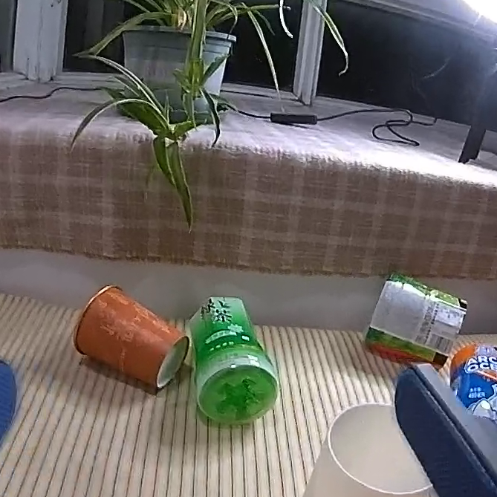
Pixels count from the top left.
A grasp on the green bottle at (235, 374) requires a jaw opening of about 0.06 m.
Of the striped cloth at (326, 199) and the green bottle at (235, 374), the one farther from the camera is the striped cloth.
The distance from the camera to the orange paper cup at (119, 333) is 0.38 m.
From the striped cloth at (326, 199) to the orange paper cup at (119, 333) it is 0.25 m.
